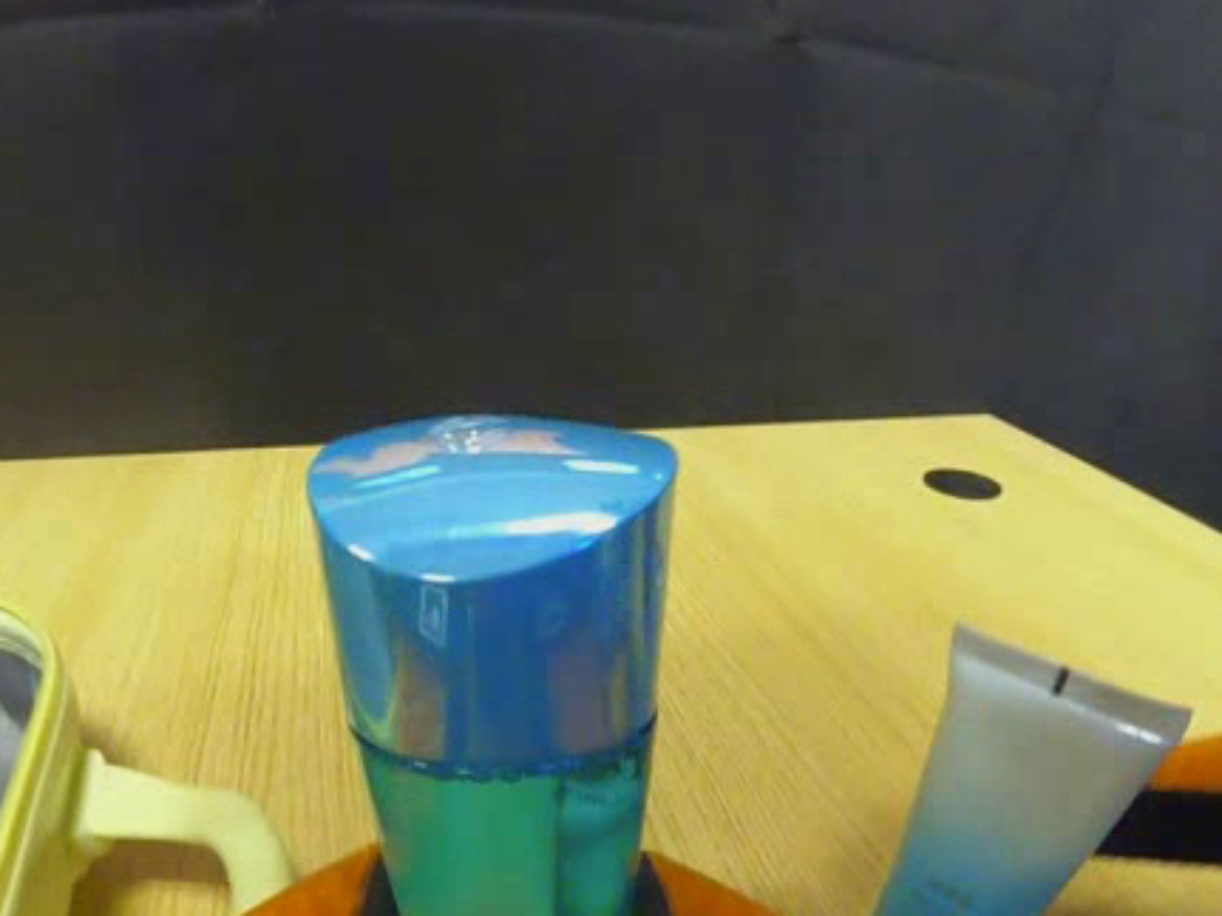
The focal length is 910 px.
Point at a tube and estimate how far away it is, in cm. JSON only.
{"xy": [1047, 744], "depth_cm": 14.3}
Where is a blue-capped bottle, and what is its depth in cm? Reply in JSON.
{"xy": [491, 517], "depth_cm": 8.4}
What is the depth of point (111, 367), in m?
0.56
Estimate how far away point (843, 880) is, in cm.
24.3
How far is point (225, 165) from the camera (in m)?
0.51
